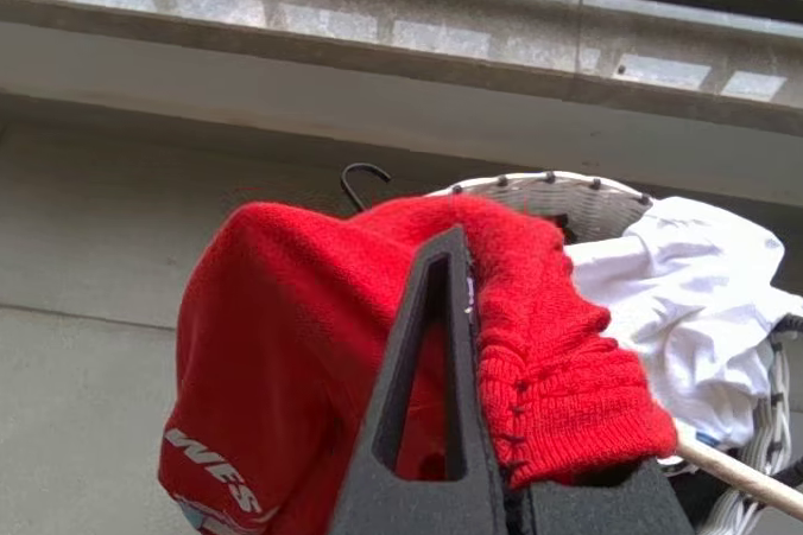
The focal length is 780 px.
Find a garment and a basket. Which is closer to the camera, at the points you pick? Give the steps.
Garment: pixel (681, 273), depth ≈ 59.6 cm
Basket: pixel (592, 205), depth ≈ 66.7 cm
Compare the depths: 59.6 < 66.7
Closer: garment
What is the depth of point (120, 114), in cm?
95.4
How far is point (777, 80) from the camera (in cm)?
77.8
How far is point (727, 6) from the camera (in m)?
0.757
